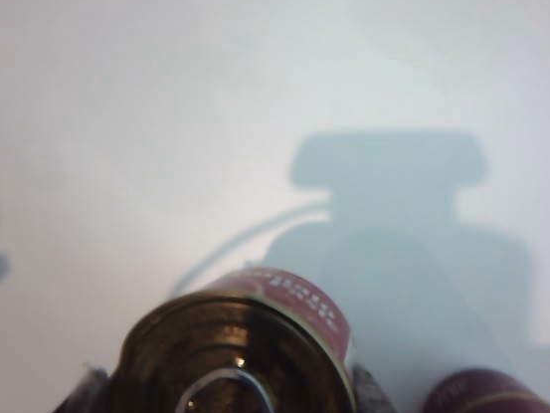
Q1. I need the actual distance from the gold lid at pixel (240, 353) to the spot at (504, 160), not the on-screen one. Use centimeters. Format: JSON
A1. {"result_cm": 16.4}

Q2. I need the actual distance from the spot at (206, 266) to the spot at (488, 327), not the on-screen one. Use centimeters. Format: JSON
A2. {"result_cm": 13.0}

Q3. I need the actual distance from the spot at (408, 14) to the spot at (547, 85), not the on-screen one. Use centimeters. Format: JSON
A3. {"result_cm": 7.0}

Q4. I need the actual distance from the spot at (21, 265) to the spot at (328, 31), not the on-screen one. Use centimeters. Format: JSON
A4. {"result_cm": 19.0}

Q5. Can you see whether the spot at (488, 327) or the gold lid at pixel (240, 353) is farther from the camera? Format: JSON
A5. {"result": "spot at (488, 327)"}

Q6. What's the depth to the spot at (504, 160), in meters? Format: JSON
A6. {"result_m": 0.204}

